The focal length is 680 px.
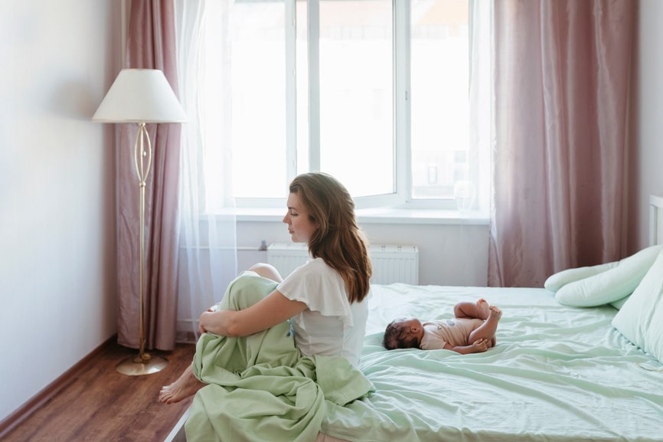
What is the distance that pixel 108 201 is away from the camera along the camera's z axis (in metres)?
3.71

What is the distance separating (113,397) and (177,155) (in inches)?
50.2

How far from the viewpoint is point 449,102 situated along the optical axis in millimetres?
3887

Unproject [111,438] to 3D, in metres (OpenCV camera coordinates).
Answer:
(-0.87, 0.86, 2.69)

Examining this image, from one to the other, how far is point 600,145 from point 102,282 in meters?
2.71

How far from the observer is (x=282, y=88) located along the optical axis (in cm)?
393

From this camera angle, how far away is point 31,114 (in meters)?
2.90

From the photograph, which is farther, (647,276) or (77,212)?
(77,212)

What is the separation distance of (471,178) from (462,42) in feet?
2.64

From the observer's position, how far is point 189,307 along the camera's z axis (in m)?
3.88

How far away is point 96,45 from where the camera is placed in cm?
352

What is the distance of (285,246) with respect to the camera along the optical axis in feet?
12.4

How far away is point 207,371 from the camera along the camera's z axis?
6.07ft

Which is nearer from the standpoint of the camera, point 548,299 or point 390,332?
point 390,332

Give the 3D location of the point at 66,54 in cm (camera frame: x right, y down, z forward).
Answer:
(-125, -78, 320)

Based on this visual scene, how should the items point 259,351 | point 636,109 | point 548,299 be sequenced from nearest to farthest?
1. point 259,351
2. point 548,299
3. point 636,109

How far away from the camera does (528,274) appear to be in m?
3.60

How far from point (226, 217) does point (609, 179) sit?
6.59 feet

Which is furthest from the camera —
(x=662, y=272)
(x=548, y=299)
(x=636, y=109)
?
(x=636, y=109)

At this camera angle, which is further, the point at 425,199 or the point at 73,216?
the point at 425,199

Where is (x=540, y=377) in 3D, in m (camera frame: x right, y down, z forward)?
(0.63, 0.47, 2.04)

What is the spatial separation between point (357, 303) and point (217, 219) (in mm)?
1914

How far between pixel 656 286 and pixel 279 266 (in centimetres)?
201
